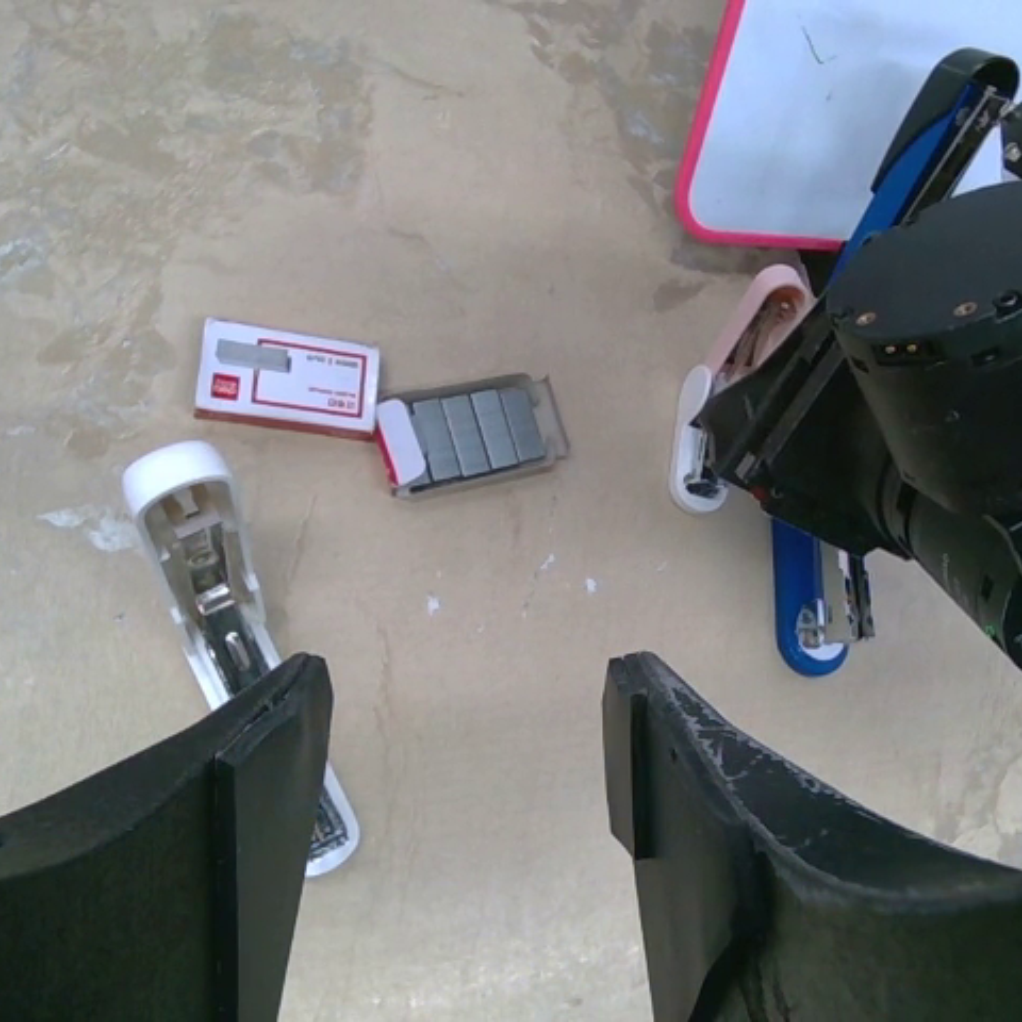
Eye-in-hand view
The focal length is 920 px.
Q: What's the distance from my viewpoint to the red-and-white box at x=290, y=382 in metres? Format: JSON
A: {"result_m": 0.356}
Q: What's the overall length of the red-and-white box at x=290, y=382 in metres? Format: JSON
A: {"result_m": 0.067}
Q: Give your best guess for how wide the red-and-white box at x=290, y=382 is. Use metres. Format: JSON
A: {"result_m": 0.038}
